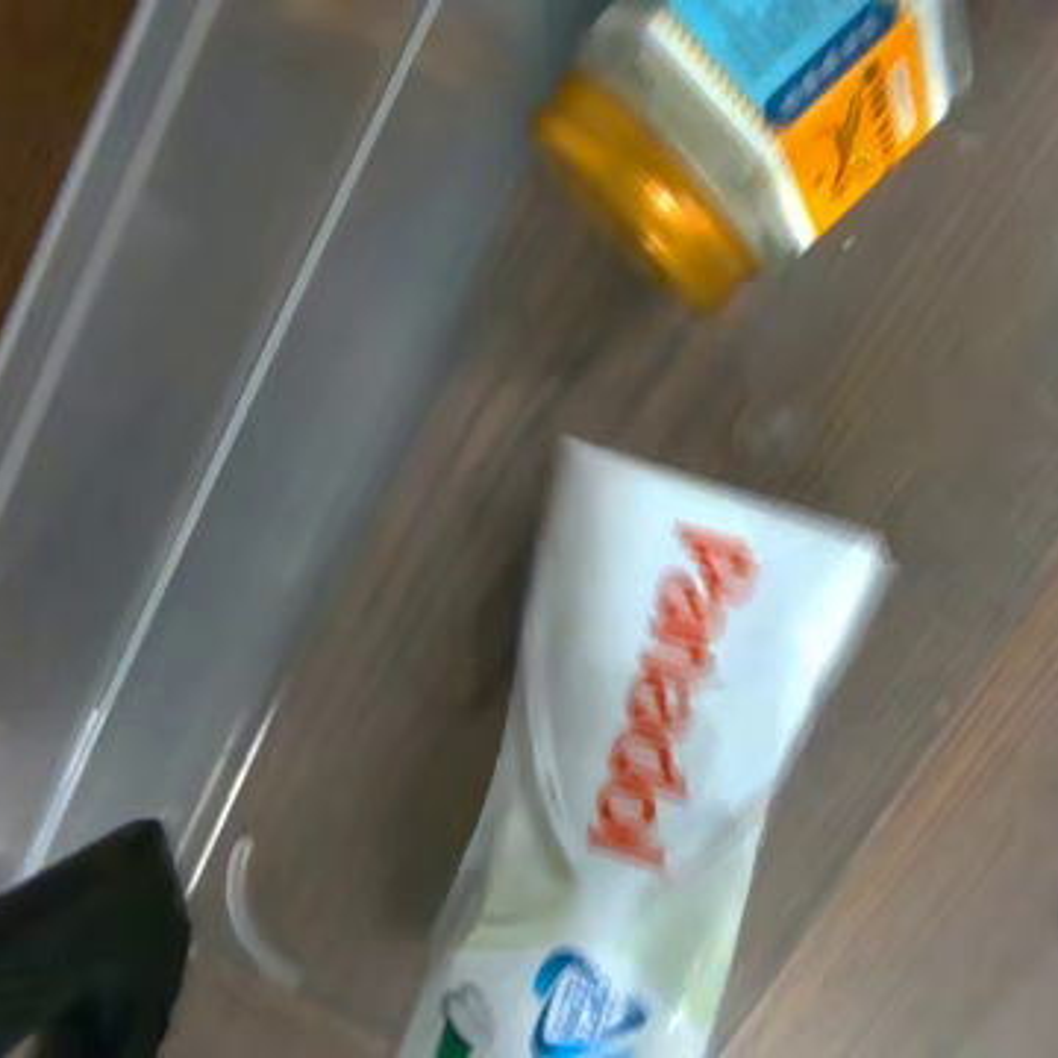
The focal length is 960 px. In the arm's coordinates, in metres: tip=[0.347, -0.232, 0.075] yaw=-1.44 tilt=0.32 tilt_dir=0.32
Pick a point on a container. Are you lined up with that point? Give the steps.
Container: at (736, 113)
Where the gripper would land: (649, 722)
Gap right in the image ≈ 0.011 m
Gap up in the image ≈ 0.082 m
Image right, in the arm's axes = (cos(yaw), sin(yaw)) = (cos(-1.44), sin(-1.44)) = (0.130, -0.991)
Image up, in the arm's axes = (-sin(yaw), cos(yaw)) = (0.991, 0.130)
Move = gap right · image right + gap up · image up = 0.011 · (0.130, -0.991) + 0.082 · (0.991, 0.130) = (0.083, 0.000) m
Target = tip + move = (0.347, -0.232) + (0.083, 0.000) = (0.430, -0.232) m
Distance to move = √(0.083² + 0.000²) = 0.083 m
Lined up (within 0.02 m)? 0.083 ≥ 0.02, so no
